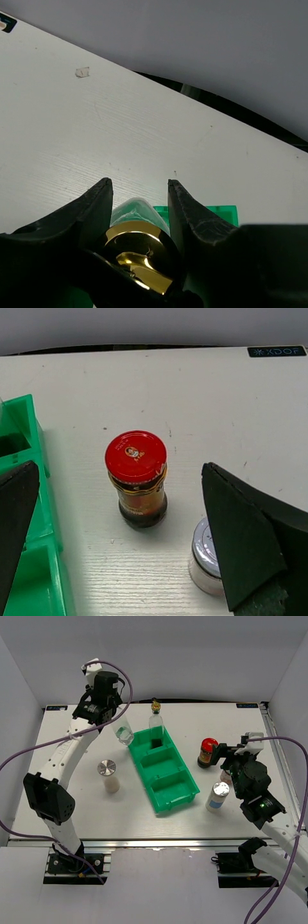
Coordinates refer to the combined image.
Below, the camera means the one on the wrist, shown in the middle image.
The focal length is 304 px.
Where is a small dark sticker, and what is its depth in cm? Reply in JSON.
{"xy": [277, 352], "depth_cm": 61.1}
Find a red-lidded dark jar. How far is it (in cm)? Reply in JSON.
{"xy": [138, 478], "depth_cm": 30.7}
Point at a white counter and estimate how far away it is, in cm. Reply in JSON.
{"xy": [232, 415], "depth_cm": 51.9}
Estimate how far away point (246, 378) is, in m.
0.571
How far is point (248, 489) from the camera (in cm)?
10.6
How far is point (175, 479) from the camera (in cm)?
45.3
